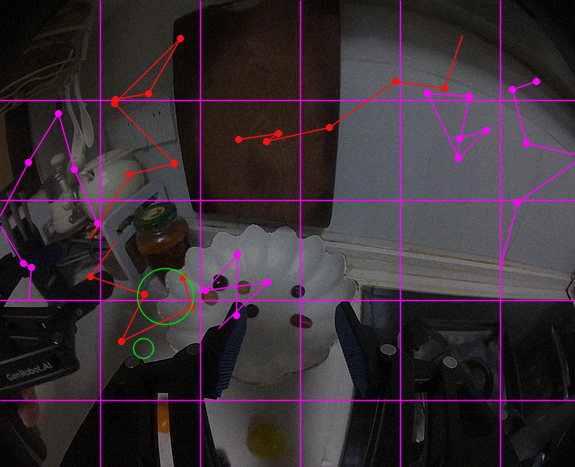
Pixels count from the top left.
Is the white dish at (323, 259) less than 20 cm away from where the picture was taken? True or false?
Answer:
False
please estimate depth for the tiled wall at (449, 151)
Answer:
24.9 cm
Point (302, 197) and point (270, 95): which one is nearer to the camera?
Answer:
Point (270, 95)
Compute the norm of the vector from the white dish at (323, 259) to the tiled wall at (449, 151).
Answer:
27.3 cm
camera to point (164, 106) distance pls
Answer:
30.1 cm
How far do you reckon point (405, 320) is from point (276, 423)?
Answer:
24.4 cm
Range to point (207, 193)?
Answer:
37.1 cm
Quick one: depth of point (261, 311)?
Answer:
33.1 cm
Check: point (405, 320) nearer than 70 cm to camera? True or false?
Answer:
True
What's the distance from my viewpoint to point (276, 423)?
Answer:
20.3 cm
